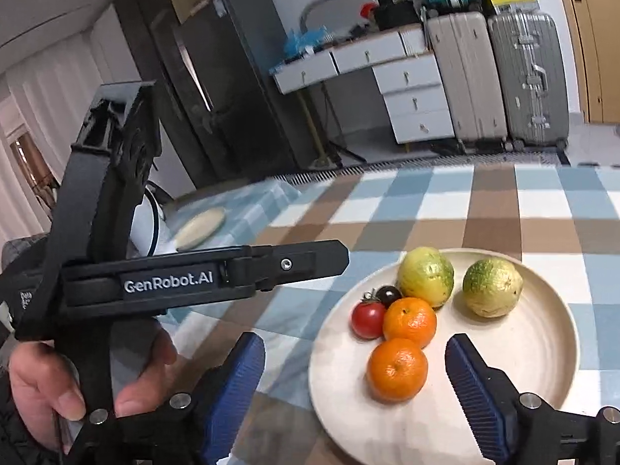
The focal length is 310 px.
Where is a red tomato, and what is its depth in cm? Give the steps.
Location: (366, 316)
Endpoints: (364, 339), (370, 302)
Size in the image = sqrt((370 - 364)**2 + (339 - 302)**2) = 37 px
True size ~ 3.1 cm
Depth = focal length * true size / size in the image = 310 * 3.1 / 37 = 26.0 cm
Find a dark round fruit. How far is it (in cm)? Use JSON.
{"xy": [389, 294], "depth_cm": 25.9}
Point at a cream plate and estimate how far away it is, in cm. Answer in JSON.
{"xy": [422, 439], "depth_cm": 17.8}
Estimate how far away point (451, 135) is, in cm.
156.6
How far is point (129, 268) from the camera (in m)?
0.088
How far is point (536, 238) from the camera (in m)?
0.287
